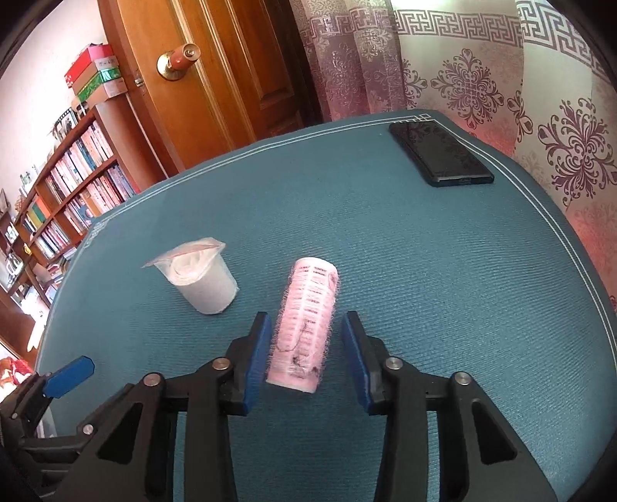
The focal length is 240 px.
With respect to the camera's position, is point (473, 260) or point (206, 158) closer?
point (473, 260)

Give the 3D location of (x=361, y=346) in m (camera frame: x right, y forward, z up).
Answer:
(0.023, 0.088, -0.035)

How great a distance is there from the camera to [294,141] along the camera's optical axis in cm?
32.8

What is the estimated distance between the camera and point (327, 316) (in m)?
0.119

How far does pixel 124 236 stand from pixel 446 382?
412 mm

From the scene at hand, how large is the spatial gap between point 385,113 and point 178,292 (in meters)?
0.402

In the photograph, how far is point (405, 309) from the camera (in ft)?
0.416

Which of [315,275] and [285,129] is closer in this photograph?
[315,275]

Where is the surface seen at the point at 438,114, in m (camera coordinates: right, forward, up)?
(0.225, 0.298, 0.240)

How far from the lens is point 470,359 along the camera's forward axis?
0.312 feet

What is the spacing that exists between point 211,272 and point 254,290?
39mm

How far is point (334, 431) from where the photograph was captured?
0.093 meters

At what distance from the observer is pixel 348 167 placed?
0.241 m

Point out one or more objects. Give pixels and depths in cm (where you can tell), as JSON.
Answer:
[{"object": "bookshelf", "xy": [77, 181]}, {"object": "patterned curtain", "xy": [501, 84]}, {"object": "wooden door", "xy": [216, 77], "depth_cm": 39.5}, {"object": "clear bag", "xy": [200, 278]}, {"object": "black phone", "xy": [440, 154], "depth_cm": 20.8}, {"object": "pink roll", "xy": [305, 328], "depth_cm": 11.0}]

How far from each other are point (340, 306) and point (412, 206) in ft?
0.344

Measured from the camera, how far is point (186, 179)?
35.3 centimetres

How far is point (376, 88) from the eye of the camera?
13.10 inches

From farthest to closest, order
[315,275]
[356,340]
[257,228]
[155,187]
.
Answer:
[155,187], [257,228], [315,275], [356,340]
